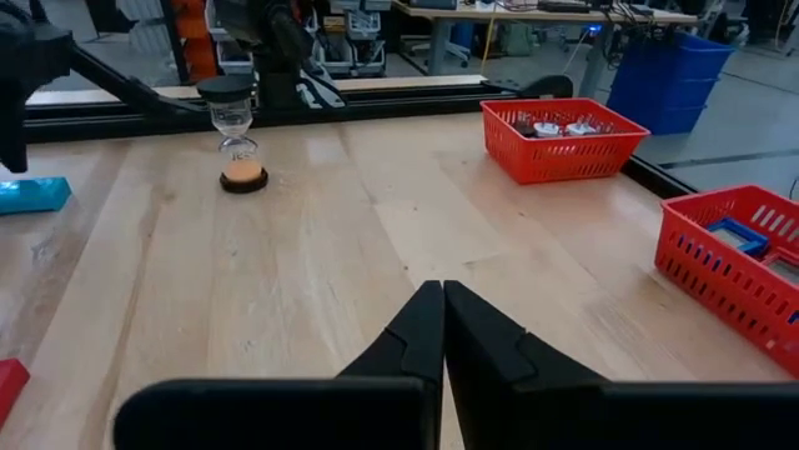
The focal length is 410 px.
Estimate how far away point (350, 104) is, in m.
0.555
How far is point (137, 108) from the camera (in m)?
0.463
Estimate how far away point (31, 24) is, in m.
0.294
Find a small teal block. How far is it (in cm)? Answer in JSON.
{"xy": [40, 194], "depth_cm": 34.2}
